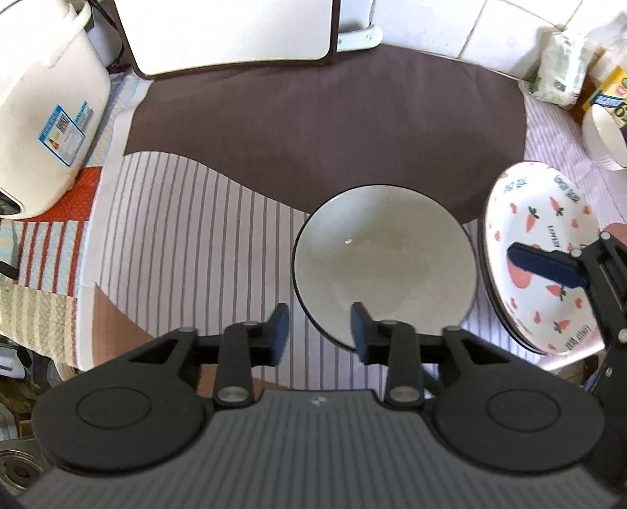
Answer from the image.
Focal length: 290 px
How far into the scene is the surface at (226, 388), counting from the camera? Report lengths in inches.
About 2.4 inches.
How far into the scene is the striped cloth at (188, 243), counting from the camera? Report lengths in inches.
About 9.8 inches.
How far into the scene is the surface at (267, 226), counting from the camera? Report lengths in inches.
About 10.1 inches.
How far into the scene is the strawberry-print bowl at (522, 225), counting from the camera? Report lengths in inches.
About 9.6 inches.
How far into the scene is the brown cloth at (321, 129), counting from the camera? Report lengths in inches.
About 11.2 inches.
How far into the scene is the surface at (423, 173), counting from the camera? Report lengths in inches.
About 10.9 inches.
